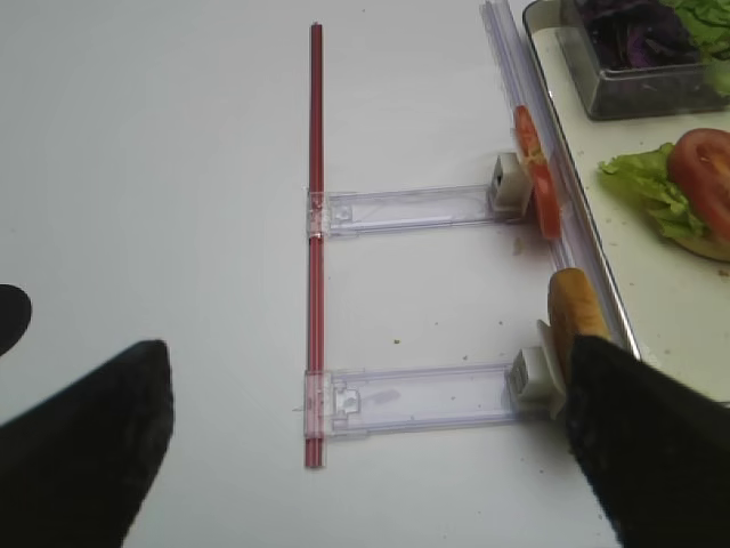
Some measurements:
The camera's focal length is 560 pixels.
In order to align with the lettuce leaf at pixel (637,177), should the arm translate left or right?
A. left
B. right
B.

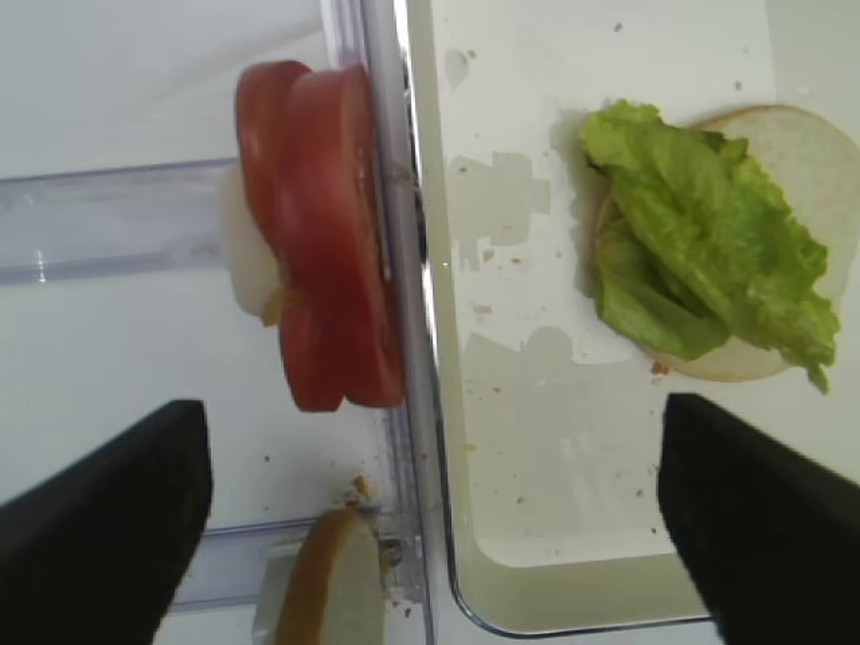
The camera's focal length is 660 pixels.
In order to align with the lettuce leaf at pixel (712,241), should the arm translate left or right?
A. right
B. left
A.

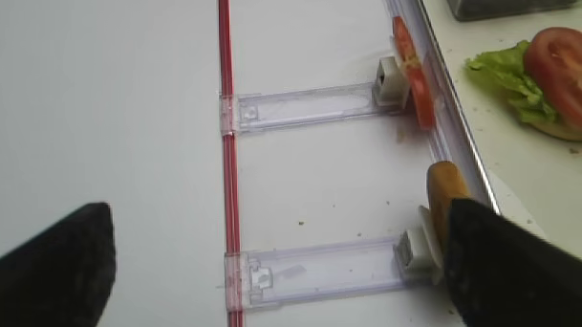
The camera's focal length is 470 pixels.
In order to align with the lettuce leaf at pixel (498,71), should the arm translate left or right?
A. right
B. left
A.

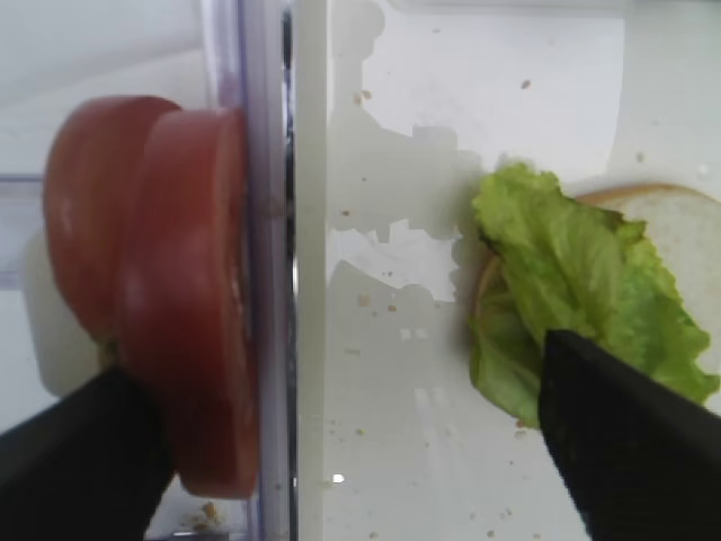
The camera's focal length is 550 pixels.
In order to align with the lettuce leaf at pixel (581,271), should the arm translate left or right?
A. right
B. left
A.

